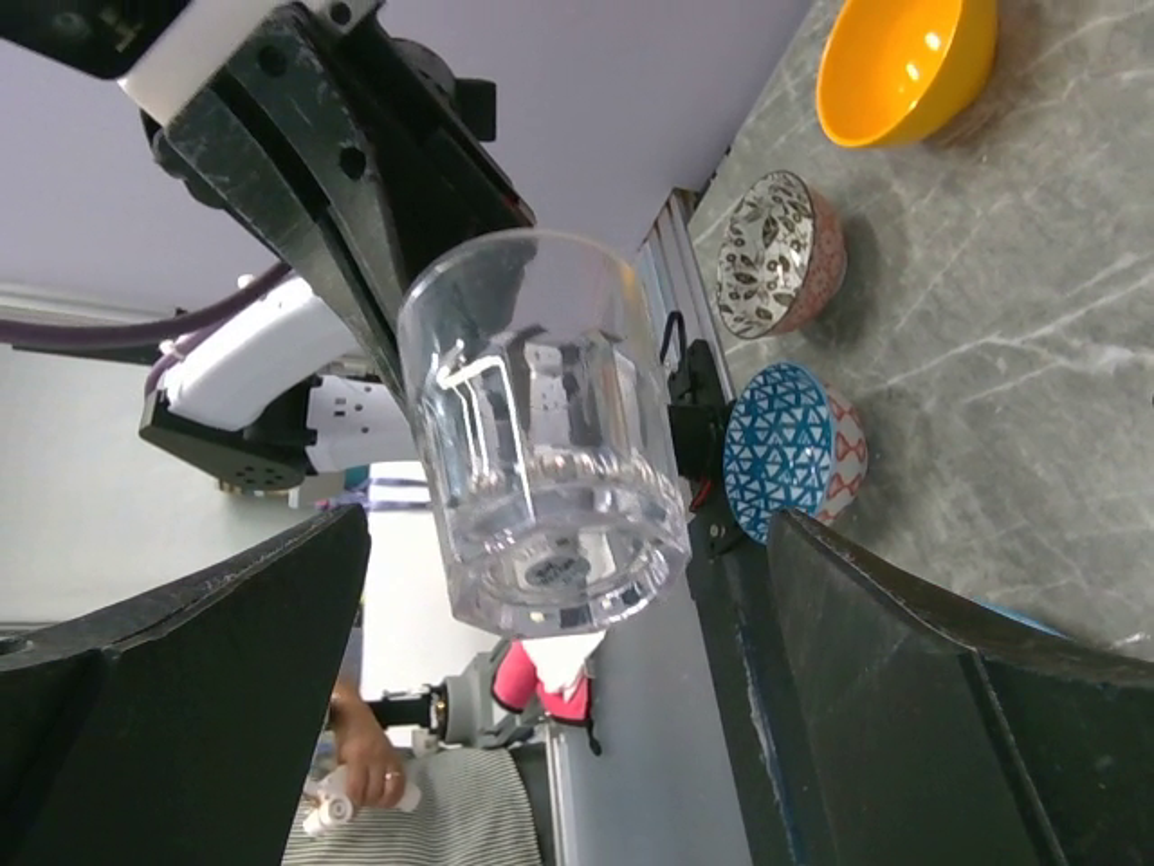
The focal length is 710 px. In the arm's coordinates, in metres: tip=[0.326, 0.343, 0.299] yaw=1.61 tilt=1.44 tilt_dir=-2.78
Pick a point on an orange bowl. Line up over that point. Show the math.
Orange bowl: pixel (907, 64)
Spot straight below the gripper: (565, 517)
Gap right in the image ≈ -0.094 m (measured parallel to the ground, though from here the point appears right of the landing spot)
Gap up in the image ≈ 0.324 m
Image right, in the arm's axes = (cos(yaw), sin(yaw)) = (cos(1.61), sin(1.61)) = (-0.039, 0.999)
Image up, in the arm's axes = (-sin(yaw), cos(yaw)) = (-0.999, -0.039)
Move = gap right × image right + gap up × image up = -0.094 × (-0.039, 0.999) + 0.324 × (-0.999, -0.039) = (-0.320, -0.107) m
Goal = tip + move = (0.326, 0.343) + (-0.320, -0.107) = (0.006, 0.236) m
Length of the move = √((-0.320)² + (-0.107)²) = 0.337 m
Already lined up (within 0.02 m)? 0.337 ≥ 0.02, so no
